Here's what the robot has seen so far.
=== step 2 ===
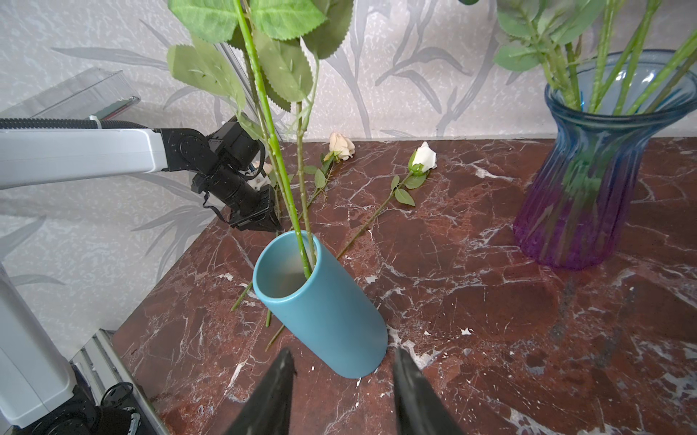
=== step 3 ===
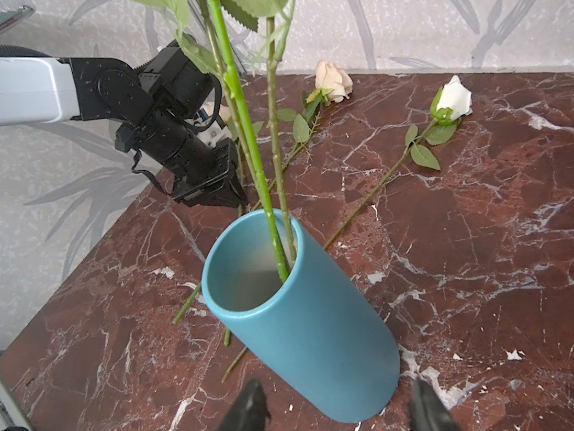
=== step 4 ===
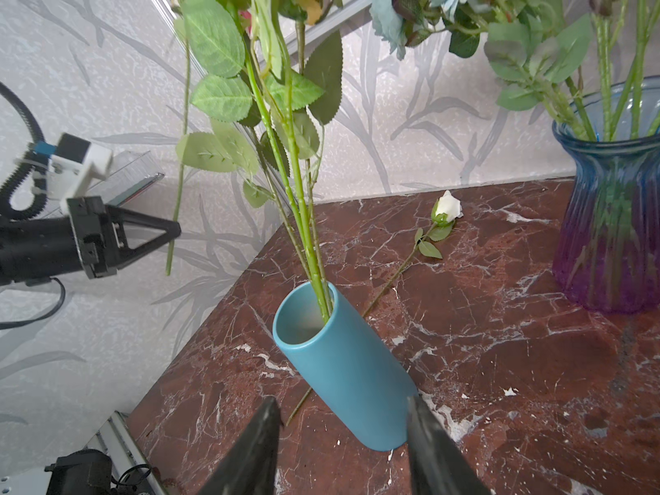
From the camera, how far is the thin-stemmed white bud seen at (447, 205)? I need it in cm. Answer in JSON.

{"result_cm": 53.4}

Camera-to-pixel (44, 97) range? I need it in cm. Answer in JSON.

{"result_cm": 58.3}

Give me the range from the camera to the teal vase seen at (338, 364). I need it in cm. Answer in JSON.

{"result_cm": 24.5}

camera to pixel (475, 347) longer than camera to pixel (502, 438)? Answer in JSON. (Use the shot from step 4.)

{"result": true}

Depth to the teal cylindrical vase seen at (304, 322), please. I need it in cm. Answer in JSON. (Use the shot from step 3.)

{"result_cm": 21.6}

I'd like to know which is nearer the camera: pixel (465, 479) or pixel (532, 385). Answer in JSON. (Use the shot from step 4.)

{"result": "pixel (465, 479)"}

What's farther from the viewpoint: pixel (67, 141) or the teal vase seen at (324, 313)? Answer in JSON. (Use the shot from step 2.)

{"result": "pixel (67, 141)"}

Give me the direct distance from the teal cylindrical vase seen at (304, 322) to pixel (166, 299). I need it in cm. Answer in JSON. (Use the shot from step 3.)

{"result_cm": 39.4}

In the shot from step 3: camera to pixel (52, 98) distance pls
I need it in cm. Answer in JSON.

{"result_cm": 36.3}

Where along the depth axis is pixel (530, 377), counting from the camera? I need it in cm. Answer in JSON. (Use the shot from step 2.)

{"result_cm": 28.0}

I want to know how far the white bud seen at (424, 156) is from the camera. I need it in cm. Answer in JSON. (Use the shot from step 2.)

{"result_cm": 50.9}

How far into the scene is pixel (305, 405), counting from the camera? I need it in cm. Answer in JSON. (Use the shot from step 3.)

{"result_cm": 37.7}

